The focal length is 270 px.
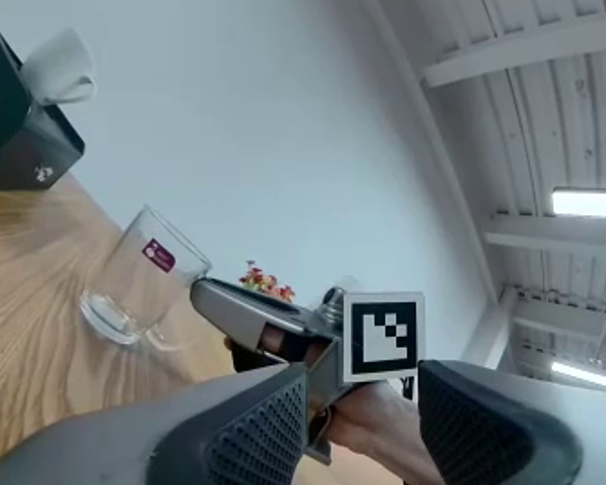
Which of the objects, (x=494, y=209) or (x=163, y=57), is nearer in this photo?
(x=163, y=57)

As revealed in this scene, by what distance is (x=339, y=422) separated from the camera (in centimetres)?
20.8

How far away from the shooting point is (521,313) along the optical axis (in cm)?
271.7

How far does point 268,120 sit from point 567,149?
216.3cm

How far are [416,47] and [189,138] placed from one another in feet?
5.380

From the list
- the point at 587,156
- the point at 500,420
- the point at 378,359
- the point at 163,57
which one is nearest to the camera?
the point at 500,420

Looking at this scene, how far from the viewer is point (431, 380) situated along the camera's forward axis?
93 mm

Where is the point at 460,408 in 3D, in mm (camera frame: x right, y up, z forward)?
(50, -57, 75)

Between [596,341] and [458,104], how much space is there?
10.419ft

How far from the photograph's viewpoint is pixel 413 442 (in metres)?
0.183

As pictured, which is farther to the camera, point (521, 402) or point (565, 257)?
point (565, 257)

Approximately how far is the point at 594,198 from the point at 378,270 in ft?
4.881

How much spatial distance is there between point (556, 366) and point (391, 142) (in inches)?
162.15

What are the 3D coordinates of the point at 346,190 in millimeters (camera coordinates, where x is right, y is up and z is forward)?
(257, 312, 1612)

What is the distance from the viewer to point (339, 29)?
1.397 m

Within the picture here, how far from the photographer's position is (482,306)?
106.35 inches

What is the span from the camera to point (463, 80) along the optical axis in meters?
1.672

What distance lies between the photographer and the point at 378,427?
0.193 m

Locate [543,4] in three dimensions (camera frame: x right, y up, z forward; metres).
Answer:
(1.370, 1.432, 0.873)

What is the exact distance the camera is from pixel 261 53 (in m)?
1.239

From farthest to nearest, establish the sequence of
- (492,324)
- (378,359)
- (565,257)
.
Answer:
(492,324) → (565,257) → (378,359)

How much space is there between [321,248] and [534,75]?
189.8 cm

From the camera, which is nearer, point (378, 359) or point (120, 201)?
point (378, 359)
